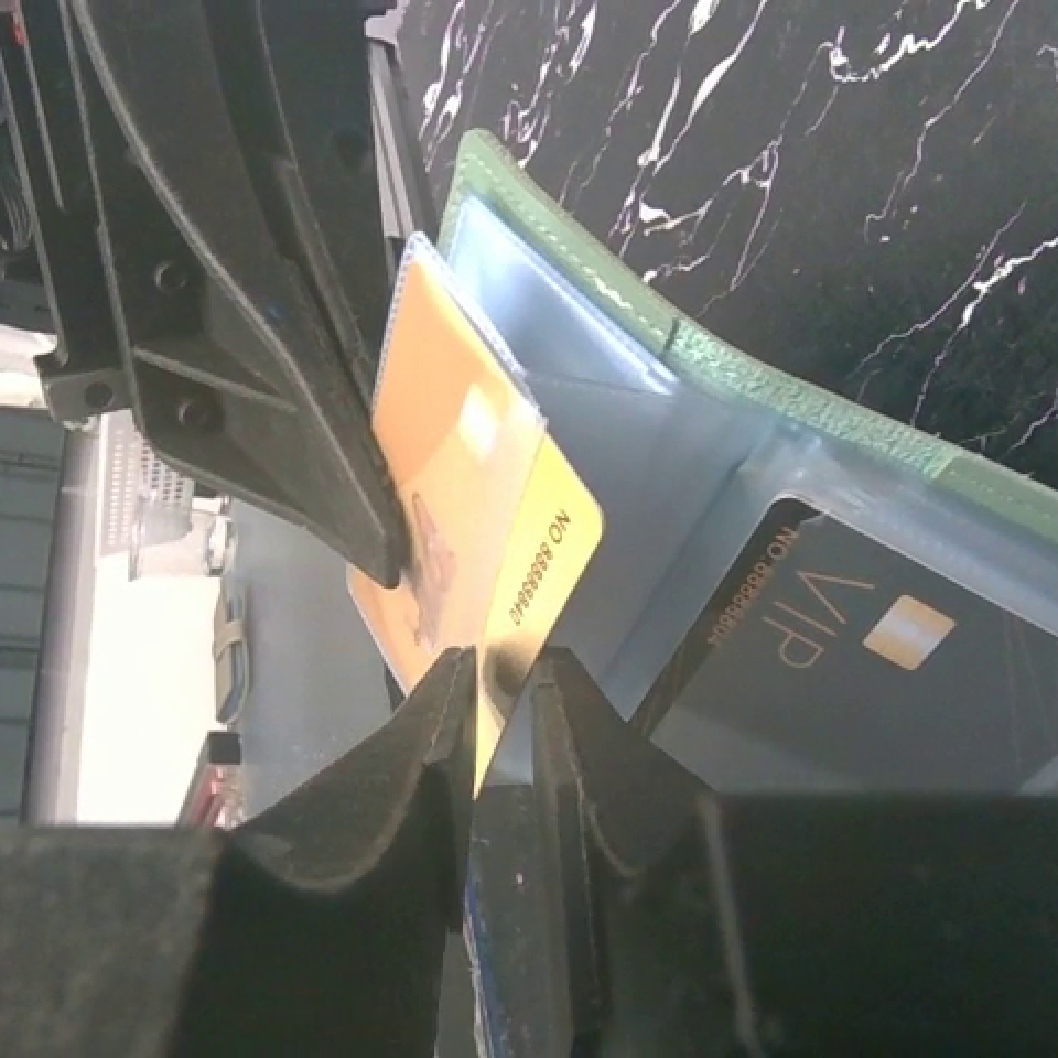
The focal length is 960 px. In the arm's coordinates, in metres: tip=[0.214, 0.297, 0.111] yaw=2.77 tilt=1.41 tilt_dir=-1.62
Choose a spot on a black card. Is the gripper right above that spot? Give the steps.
Black card: at (847, 655)
Going straight down, the gripper lands at: (942, 703)
Error right in the image ≈ 0.031 m (as if seen from straight overhead; perspective puts the point's pixel left of the landing spot)
Error up in the image ≈ -0.002 m
Image right, in the arm's axes = (cos(yaw), sin(yaw)) = (cos(2.77), sin(2.77)) = (-0.932, 0.363)
Image up, in the arm's axes = (-sin(yaw), cos(yaw)) = (-0.363, -0.932)
Move = error right × image right + error up × image up = 0.031 × (-0.932, 0.363) + (-0.002) × (-0.363, -0.932) = (-0.028, 0.013) m
Target = tip + move = (0.214, 0.297) + (-0.028, 0.013) = (0.186, 0.310) m
Length of the move = √((-0.028)² + 0.013²) = 0.031 m
Lined up (within 0.02 m)? 0.031 ≥ 0.02, so no
